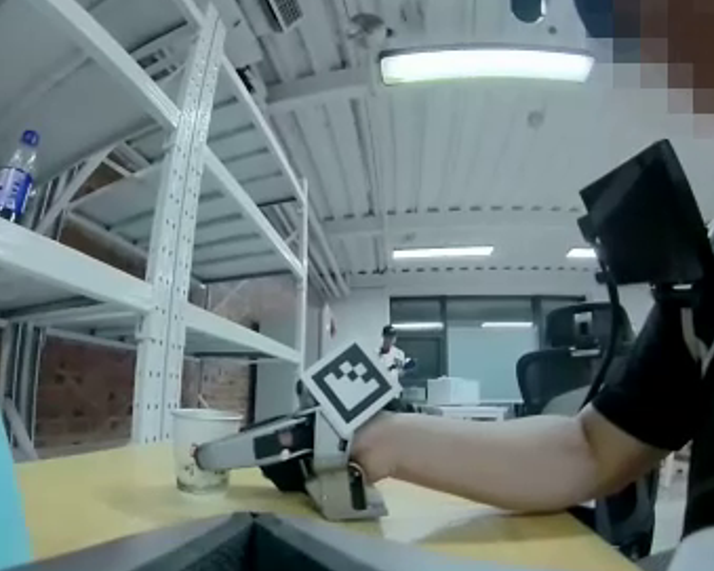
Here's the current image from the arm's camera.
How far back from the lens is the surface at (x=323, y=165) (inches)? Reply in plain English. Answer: Looking through the camera, the surface at (x=323, y=165) is about 114.2 in away.
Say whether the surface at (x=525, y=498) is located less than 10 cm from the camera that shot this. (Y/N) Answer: N
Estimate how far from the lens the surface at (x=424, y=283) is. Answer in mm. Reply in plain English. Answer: From where the picture was taken, the surface at (x=424, y=283) is about 5194 mm away.
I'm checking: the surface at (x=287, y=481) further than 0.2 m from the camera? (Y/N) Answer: Y
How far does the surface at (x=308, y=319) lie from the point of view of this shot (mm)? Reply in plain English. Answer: The depth of the surface at (x=308, y=319) is 2320 mm.
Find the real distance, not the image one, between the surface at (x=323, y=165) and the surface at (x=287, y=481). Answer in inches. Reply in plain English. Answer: Taking depth into account, the surface at (x=323, y=165) and the surface at (x=287, y=481) are 115.2 in apart.
